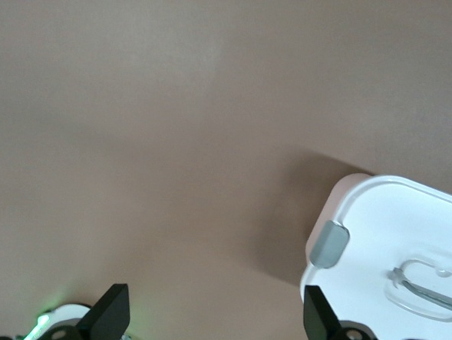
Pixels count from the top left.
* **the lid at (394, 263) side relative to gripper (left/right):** right
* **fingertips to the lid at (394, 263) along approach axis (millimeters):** 230
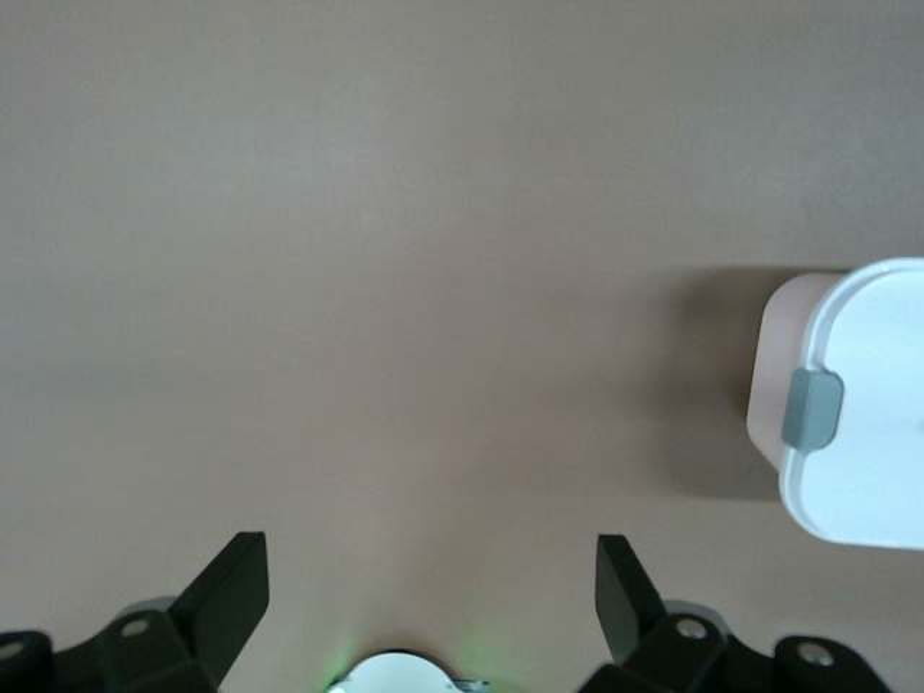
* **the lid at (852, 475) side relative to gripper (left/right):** right
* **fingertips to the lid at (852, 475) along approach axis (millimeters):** 279
